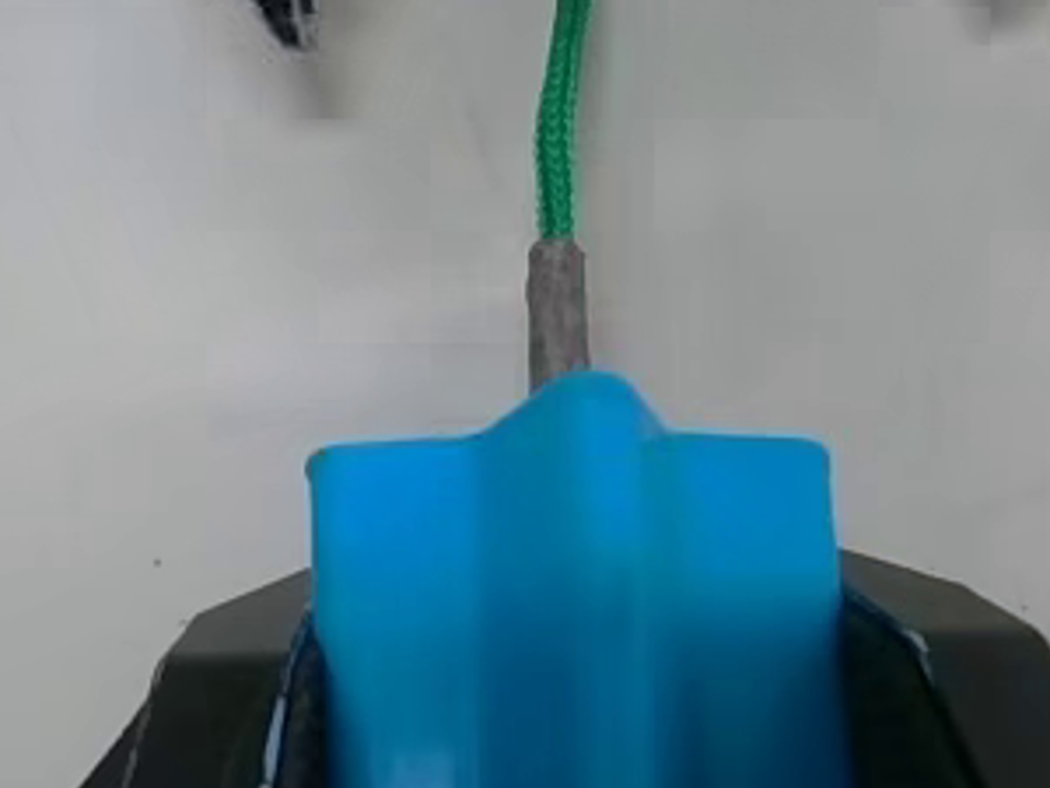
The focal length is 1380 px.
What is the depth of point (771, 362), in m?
0.109
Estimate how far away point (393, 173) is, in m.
0.118
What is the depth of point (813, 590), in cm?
8.1
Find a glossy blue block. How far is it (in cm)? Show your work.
Location: (575, 600)
Edges: (325, 665), (835, 632)
Size in pixels = √((835 - 325)² + (665 - 632)²) = 511 px
Real size ≈ 3.0 cm
Depth = focal length × real size / size in pixels = 1380 × 3.0 / 511 = 8.1 cm
